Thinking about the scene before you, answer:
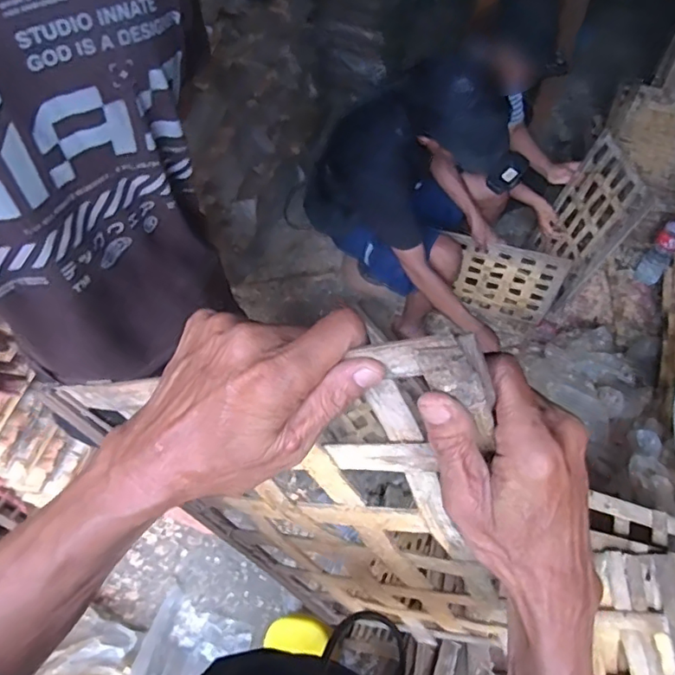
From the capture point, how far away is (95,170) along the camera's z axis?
0.69 m

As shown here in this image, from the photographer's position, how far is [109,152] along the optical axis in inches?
27.06

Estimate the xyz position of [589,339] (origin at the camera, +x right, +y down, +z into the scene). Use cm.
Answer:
(79.5, 0.8, 172.5)

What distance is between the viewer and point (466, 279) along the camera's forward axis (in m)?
1.85

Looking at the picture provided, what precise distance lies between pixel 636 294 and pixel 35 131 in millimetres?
1910

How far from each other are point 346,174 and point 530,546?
1.33m

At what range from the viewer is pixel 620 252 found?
2.04m

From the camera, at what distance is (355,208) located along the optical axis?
1.56 metres

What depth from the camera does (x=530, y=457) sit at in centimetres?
26.5

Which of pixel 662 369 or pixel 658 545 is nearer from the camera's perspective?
pixel 658 545

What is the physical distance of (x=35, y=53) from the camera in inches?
22.36

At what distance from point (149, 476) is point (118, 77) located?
0.50 m

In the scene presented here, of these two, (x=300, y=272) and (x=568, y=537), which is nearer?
(x=568, y=537)

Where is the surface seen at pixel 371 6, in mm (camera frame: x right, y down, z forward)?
(151, -1405, 2458)

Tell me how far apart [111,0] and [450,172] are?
1150 millimetres

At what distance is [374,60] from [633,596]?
2.43 m

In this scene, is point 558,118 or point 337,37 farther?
point 337,37

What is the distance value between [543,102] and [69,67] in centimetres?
206.1

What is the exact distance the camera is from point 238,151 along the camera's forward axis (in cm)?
177.9

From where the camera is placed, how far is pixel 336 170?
150.1 cm

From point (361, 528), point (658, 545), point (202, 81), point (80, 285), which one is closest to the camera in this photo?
point (361, 528)

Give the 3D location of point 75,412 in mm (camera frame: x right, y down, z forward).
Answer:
(-203, 59, 441)

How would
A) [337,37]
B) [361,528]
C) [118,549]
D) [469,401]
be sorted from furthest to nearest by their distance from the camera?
[337,37]
[361,528]
[118,549]
[469,401]
